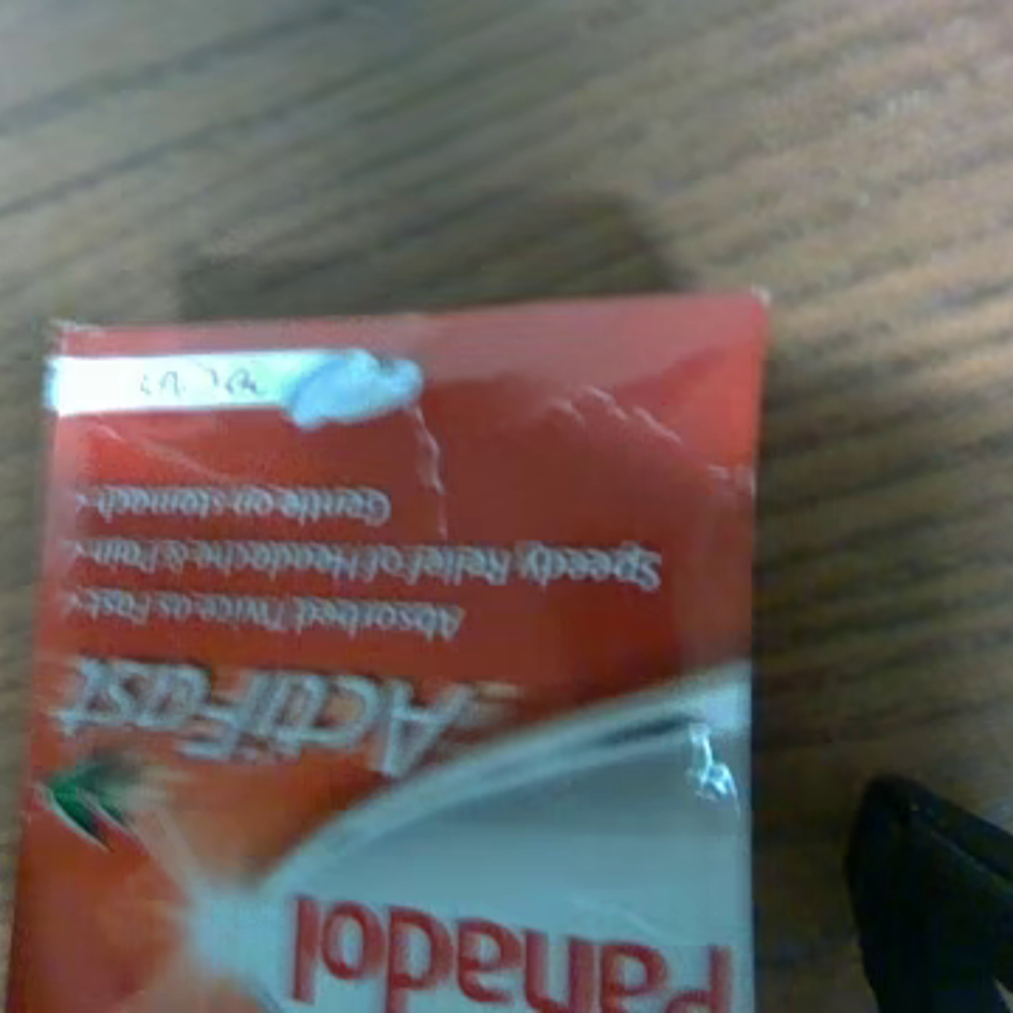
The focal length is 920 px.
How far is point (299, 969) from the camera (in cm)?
8.1
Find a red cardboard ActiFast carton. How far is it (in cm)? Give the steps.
Location: (386, 792)
Endpoints: (37, 654), (747, 654)
Size in pixels = 747 - 37 = 710 px
Real size ≈ 6.7 cm
Depth = focal length · real size / size in pixels = 920 · 6.7 / 710 = 8.7 cm
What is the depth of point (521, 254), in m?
0.120
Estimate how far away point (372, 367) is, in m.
0.087
